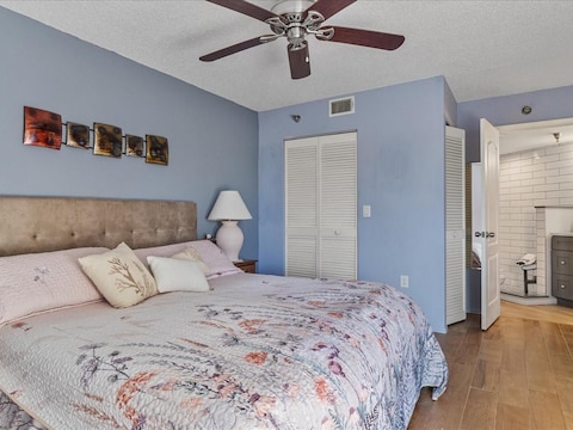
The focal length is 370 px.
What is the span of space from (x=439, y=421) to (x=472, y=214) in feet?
9.02

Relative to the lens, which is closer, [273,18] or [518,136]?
[273,18]

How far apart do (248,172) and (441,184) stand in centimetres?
207

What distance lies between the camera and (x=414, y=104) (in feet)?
12.1

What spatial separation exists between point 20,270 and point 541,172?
6404 millimetres

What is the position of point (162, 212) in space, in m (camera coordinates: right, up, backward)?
(-1.07, 0.03, -3.08)

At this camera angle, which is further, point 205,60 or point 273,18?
point 205,60

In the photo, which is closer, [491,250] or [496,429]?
[496,429]

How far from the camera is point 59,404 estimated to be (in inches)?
46.6

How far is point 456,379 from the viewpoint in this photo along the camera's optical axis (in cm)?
256

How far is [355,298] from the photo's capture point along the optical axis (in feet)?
6.57

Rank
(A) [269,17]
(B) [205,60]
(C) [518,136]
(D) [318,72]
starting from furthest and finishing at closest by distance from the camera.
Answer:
(C) [518,136] > (D) [318,72] > (B) [205,60] > (A) [269,17]

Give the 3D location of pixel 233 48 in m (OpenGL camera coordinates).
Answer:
(-0.33, 1.01, -2.19)

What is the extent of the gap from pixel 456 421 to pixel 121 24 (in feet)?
10.2

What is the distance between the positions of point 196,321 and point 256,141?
3307 millimetres

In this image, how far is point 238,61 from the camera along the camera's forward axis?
10.0 ft

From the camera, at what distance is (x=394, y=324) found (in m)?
1.86

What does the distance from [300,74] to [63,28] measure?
1.65 meters

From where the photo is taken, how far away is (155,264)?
7.26 ft

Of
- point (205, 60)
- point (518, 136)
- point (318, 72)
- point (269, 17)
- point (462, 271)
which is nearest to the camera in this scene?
point (269, 17)

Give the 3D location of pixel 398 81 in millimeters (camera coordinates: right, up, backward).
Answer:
(1064, 1290, -3678)

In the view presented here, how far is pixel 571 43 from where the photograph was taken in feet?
9.68

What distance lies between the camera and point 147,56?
287cm
